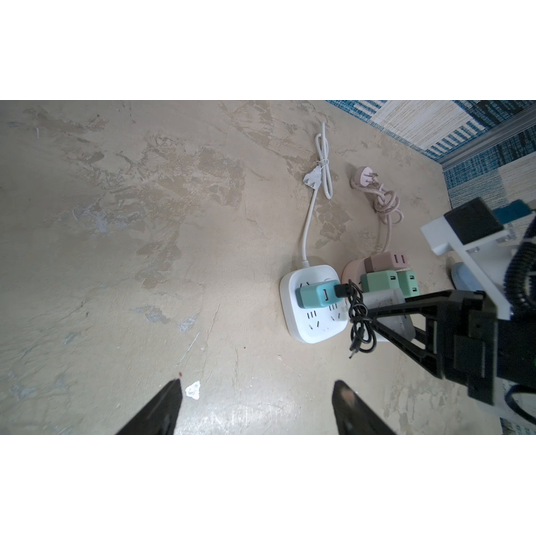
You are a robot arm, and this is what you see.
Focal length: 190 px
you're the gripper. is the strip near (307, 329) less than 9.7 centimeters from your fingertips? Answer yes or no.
no
